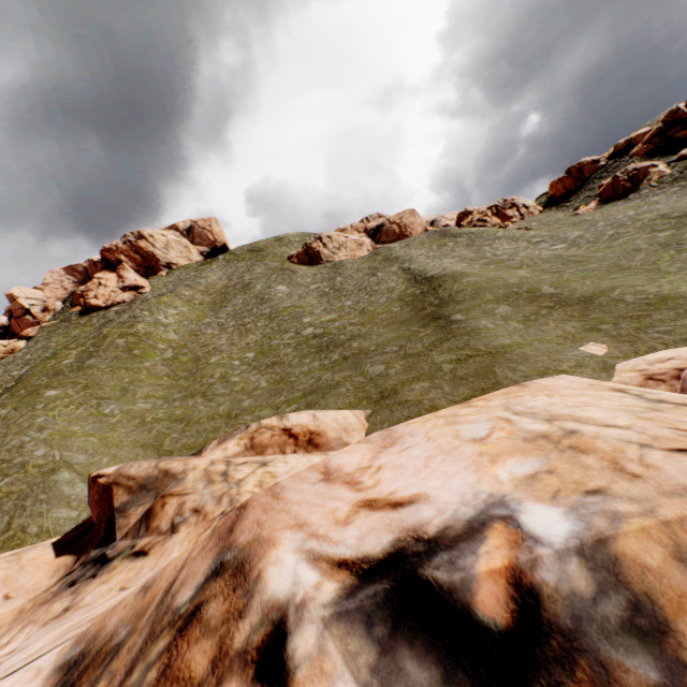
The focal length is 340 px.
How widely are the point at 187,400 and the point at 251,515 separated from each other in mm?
24003

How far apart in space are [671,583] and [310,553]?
91.0 inches

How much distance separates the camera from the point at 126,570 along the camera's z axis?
8.54m

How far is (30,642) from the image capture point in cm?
643

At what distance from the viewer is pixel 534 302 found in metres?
20.9

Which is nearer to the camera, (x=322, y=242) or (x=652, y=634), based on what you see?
(x=652, y=634)

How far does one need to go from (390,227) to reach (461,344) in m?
46.1

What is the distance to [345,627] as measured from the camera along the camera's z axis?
83.0 inches

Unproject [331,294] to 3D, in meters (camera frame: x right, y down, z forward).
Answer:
(-1.48, -5.86, 41.22)

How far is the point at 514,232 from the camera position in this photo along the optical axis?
41.9 metres

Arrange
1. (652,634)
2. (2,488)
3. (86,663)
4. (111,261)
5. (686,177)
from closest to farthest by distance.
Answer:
(652,634), (86,663), (2,488), (686,177), (111,261)

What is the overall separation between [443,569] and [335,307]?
34.3 metres

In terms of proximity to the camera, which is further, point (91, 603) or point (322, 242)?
point (322, 242)

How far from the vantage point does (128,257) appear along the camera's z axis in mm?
70438

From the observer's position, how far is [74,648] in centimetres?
356

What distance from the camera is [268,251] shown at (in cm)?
7450

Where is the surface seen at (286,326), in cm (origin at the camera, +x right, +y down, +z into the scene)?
(-584, -169, 3494)

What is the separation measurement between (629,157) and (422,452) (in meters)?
62.3

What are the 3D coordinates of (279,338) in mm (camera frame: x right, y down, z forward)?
(-6089, -461, 32750)

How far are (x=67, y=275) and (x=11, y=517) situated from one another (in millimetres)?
77258

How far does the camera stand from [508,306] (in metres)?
21.4

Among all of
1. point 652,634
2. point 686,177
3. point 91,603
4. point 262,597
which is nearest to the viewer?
point 652,634

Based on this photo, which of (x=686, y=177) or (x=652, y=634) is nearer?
(x=652, y=634)
